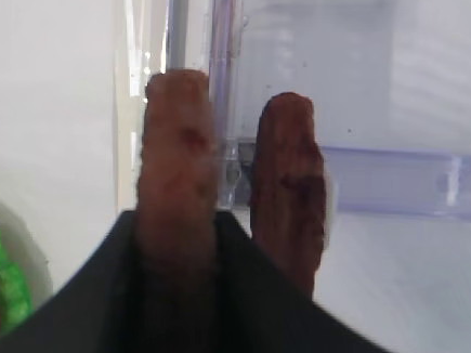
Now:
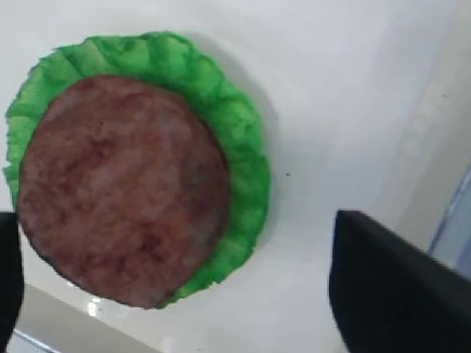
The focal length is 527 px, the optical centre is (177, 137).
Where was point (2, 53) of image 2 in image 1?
out of view
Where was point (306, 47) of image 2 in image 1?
[23, 162]
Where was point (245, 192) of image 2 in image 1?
[6, 293]
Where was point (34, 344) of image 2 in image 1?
out of view
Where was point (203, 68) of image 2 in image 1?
out of view
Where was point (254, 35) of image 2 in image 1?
out of view
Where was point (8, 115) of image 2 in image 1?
out of view
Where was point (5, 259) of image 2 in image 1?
on the gripper
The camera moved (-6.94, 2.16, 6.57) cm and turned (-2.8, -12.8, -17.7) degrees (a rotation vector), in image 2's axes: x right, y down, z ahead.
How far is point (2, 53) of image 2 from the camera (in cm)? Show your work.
In image 1: out of view, so can't triangulate
Depth ≈ 26.1 cm
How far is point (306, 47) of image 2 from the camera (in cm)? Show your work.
In image 1: (23, 162)
Lens distortion: small
With the camera's turn undone = (23, 162) rotated by (2.8, 12.8, 17.7) degrees = (147, 108)
Parallax in x = 147 - 306 = -159 px
Pixels from centre = 147 - 177 = -30 px
Depth = (focal length × move right - pixels from centre × move ahead) / parallax = (527 × (-6.94) - (-30) × 6.57) / (-159) = (-3657.38 - (-197.1)) / (-159) = -3460.28 / (-159) = 21.8 cm
